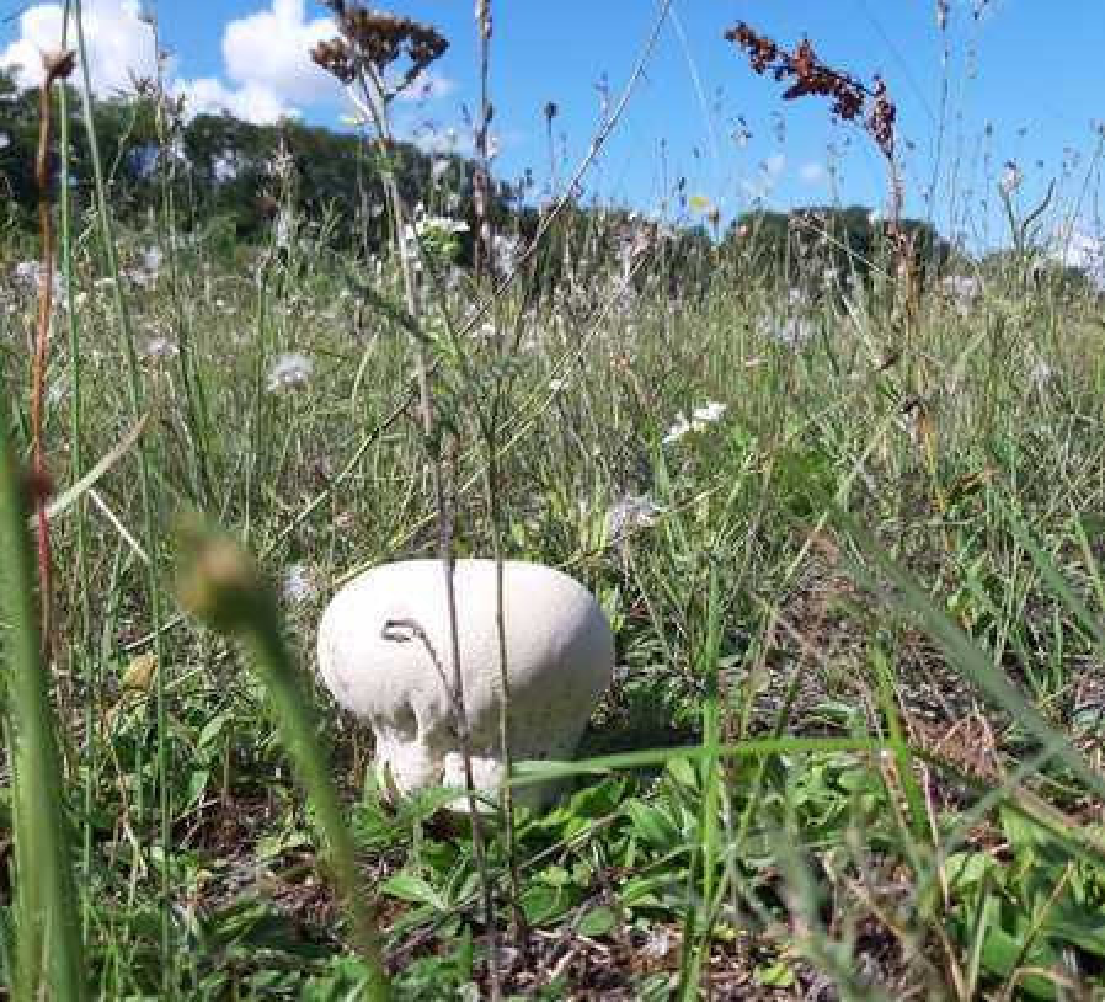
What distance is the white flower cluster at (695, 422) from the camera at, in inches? Estimated at 43.7 inches.
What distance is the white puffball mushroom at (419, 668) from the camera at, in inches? Estimated at 35.5 inches.
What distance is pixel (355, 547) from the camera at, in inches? Estimated at 44.9 inches.
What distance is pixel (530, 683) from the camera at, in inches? Estimated at 35.2 inches.
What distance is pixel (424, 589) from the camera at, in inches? Estimated at 35.5 inches.
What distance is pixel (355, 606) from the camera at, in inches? Estimated at 36.1 inches.
